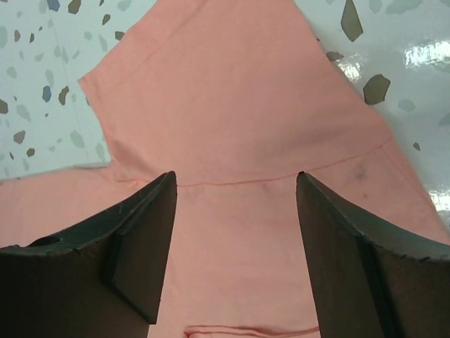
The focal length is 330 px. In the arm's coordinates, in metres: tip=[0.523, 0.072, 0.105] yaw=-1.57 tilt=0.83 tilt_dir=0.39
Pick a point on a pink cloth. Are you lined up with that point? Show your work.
Pink cloth: at (221, 92)
Where the gripper would land, going straight down: (286, 152)
Gap right in the image ~ -0.049 m
Gap up in the image ~ 0.042 m
Image right, in the arm's axes = (cos(yaw), sin(yaw)) = (cos(-1.57), sin(-1.57)) = (0.001, -1.000)
Image up, in the arm's axes = (-sin(yaw), cos(yaw)) = (1.000, 0.001)
Move = gap right * image right + gap up * image up = -0.049 * (0.001, -1.000) + 0.042 * (1.000, 0.001) = (0.042, 0.049) m
Target = tip + move = (0.523, 0.072) + (0.042, 0.049) = (0.565, 0.121) m
Length of the move = sqrt(0.042**2 + 0.049**2) = 0.065 m
Lined up (within 0.02 m)? 0.065 >= 0.02, so no
